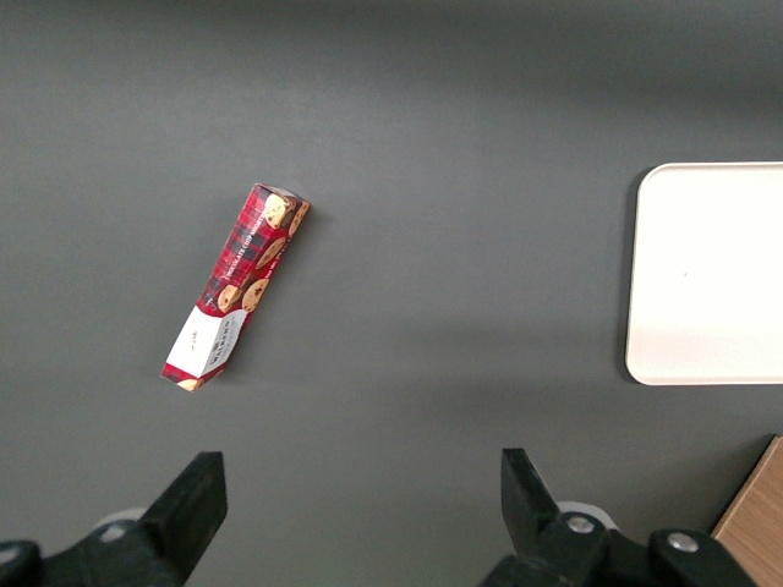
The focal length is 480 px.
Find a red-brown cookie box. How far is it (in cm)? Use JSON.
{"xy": [273, 213], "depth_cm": 44.9}
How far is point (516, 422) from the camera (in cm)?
57.8
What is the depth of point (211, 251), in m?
0.530
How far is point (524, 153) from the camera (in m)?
0.522
